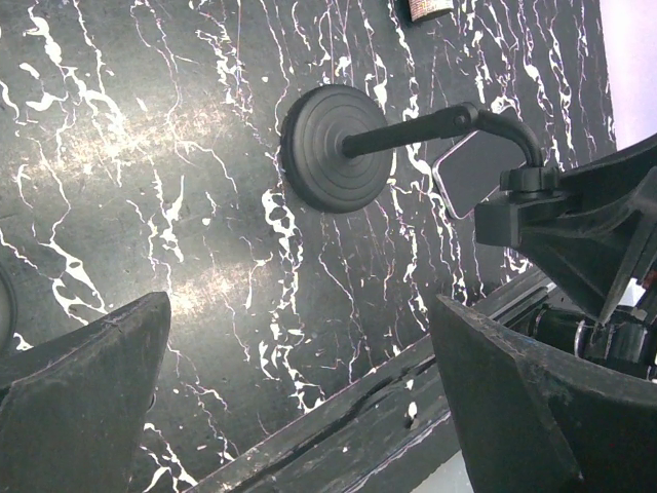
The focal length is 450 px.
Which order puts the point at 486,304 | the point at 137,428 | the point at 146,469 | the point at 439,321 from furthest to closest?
the point at 486,304, the point at 146,469, the point at 439,321, the point at 137,428

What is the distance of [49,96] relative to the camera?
27.9 cm

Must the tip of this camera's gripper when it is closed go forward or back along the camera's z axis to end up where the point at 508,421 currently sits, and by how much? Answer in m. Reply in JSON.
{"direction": "back", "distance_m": 0.054}

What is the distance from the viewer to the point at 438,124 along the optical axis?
29.8cm

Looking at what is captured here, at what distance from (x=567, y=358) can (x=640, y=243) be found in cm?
14.0

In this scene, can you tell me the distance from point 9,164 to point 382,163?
298 millimetres

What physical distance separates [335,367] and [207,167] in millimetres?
216

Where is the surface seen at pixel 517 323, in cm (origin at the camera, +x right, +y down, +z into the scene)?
(23.6, 9.6, 56.7)

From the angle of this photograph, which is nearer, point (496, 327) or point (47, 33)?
point (496, 327)

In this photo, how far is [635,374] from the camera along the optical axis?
1.522 ft

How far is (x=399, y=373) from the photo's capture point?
47.1 centimetres

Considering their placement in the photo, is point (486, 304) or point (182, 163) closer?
point (182, 163)

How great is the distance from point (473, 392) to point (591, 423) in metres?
0.046

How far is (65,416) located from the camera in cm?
8.3

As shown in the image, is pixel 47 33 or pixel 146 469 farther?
pixel 146 469

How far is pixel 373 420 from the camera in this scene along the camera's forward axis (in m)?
0.454

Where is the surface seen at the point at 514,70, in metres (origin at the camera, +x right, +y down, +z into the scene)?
(0.220, -0.209, 0.539)

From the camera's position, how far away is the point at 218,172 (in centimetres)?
34.6

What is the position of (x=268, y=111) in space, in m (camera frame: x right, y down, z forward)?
(-0.050, -0.111, 0.366)

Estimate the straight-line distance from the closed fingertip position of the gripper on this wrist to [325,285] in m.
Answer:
0.260

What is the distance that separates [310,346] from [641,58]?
0.615 m

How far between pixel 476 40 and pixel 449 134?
0.268 m

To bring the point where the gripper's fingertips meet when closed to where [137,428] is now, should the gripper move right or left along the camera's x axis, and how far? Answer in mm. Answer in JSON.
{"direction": "left", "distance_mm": 43}

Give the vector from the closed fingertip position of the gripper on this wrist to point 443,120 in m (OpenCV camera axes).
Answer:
(0.085, -0.101, 0.144)

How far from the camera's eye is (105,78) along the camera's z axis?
0.297 m

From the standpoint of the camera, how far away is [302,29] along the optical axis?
37.9cm

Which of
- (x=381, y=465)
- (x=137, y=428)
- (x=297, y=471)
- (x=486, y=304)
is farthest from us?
(x=486, y=304)
